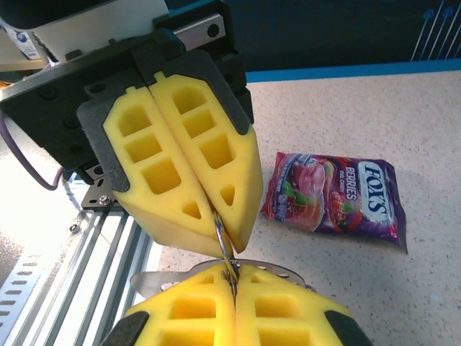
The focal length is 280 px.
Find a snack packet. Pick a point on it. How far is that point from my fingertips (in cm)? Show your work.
Where the fingertips would meet: at (235, 280), depth ≈ 9.3 cm
Snack packet: at (319, 194), depth ≈ 34.2 cm
Forward = object depth - fingertip depth = 34.2 - 9.3 = 24.9 cm
Right of the fingertips ≈ 10.5 cm
Down from the fingertips ≈ -1.2 cm
Distance = √(forward² + right² + down²) = √(24.9² + 10.5² + (-1.2)²) = 27.0 cm
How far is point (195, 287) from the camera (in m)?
0.07
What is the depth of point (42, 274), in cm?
31.9
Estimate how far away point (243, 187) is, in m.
0.09
